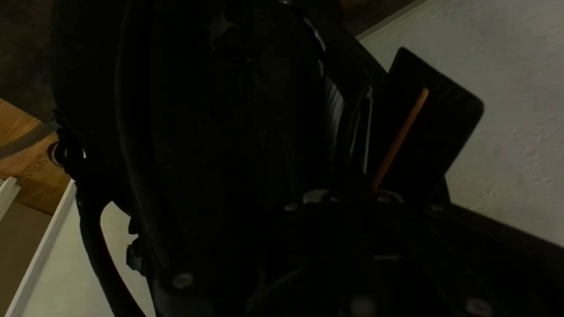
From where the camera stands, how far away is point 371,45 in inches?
16.47

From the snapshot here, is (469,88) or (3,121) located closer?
(469,88)

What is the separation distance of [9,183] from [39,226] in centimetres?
32.5

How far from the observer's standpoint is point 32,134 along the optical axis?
5.199 feet

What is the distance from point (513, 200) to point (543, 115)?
0.268ft

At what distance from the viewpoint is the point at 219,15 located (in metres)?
0.23

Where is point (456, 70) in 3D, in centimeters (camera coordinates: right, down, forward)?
(18.1, -9.3, 33.9)

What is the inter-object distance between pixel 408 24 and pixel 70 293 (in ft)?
2.35

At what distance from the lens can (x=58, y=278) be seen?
0.65 m

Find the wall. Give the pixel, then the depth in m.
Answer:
[520,132], 0.270 m

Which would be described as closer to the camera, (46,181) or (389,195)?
(389,195)

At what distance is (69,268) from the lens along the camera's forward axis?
0.65 m

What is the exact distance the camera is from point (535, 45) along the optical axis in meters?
0.30

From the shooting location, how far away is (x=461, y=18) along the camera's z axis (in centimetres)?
36.4

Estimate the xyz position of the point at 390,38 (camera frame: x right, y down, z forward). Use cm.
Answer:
(13.4, -15.1, 40.5)

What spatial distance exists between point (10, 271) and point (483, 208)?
2.37m

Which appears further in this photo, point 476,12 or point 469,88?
point 476,12

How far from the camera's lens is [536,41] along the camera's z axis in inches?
11.95
